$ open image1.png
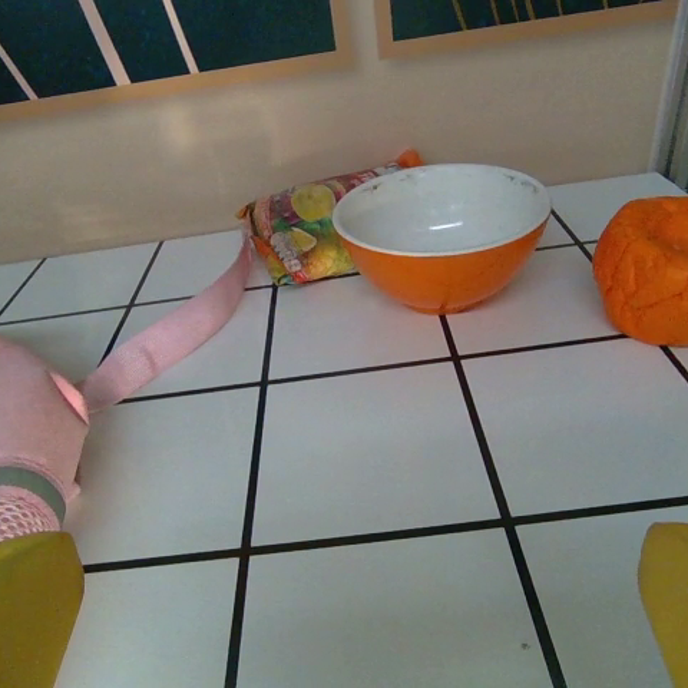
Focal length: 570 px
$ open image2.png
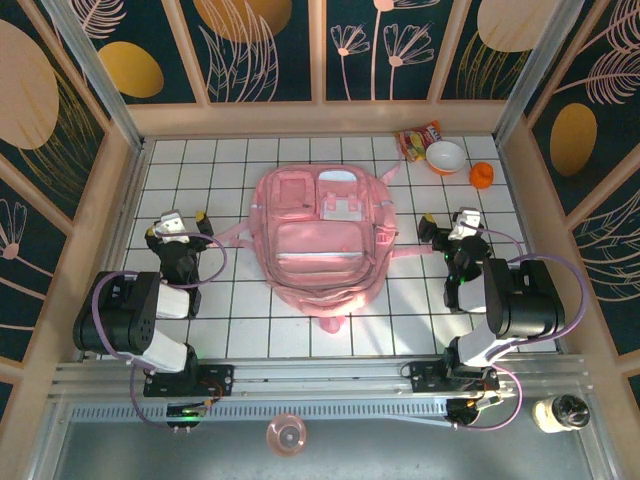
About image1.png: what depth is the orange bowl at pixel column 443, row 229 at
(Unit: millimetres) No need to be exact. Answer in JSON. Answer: {"value_mm": 345}
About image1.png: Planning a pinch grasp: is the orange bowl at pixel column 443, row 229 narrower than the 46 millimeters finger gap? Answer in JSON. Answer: {"value": false}
